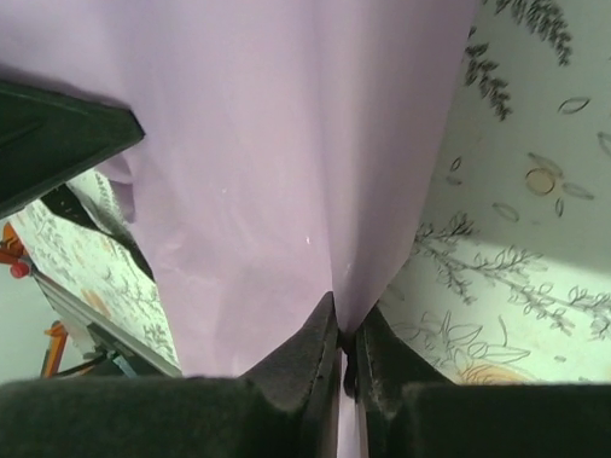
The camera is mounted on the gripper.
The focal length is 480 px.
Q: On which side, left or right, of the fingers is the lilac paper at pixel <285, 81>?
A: left
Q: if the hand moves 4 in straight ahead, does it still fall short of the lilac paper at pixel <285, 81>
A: No.
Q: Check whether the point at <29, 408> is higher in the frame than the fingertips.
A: No.
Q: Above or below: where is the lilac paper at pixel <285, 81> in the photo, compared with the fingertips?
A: Above.
